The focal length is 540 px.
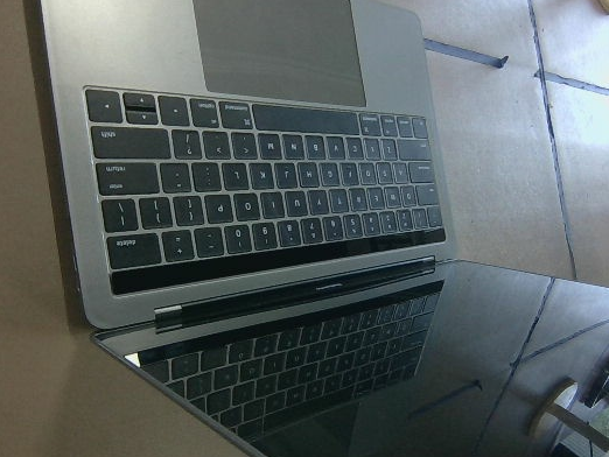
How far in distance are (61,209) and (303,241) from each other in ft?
0.470

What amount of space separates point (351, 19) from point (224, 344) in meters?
0.270

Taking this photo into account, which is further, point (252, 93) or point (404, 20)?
point (404, 20)

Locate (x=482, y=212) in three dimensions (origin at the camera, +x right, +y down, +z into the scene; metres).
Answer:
(0.166, -0.015, 0.501)

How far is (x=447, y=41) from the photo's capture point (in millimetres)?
503

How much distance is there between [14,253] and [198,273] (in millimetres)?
88

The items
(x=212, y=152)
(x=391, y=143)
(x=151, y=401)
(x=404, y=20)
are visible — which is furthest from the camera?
(x=404, y=20)

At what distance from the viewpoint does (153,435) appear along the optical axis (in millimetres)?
277

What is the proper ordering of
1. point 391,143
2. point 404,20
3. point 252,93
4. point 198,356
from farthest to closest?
point 404,20
point 391,143
point 252,93
point 198,356

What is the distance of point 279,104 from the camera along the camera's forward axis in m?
0.353

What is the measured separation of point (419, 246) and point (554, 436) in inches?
10.35

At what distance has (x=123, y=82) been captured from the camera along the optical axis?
28.6 centimetres

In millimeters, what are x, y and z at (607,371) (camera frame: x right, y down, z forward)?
(124, 59, 215)

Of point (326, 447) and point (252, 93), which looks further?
point (252, 93)

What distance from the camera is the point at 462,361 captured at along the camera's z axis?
23.4 centimetres

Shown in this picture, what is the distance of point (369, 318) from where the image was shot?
302mm

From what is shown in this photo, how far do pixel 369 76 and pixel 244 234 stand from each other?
172 millimetres

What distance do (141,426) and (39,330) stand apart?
69mm

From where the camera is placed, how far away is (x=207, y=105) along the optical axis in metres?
0.317

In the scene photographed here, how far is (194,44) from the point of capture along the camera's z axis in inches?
12.51

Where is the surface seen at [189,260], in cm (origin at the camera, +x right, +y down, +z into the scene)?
(-6.2, 1.7, 29.6)

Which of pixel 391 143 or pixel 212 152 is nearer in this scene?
pixel 212 152

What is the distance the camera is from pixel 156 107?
0.298m
